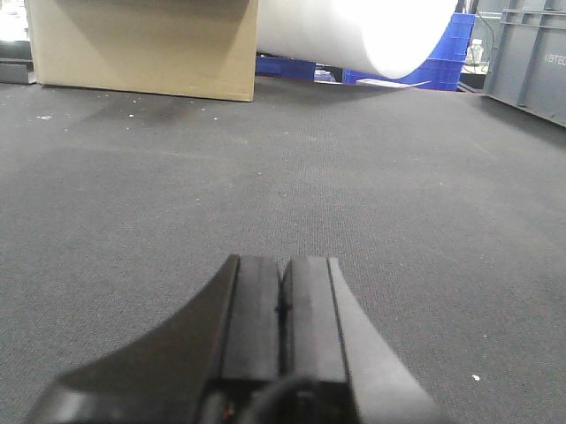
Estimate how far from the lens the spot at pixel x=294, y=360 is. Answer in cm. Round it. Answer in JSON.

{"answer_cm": 8}

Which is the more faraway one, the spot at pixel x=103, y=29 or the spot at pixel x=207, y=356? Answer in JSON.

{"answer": "spot at pixel x=103, y=29"}

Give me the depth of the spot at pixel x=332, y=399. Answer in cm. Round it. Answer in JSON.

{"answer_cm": 7}

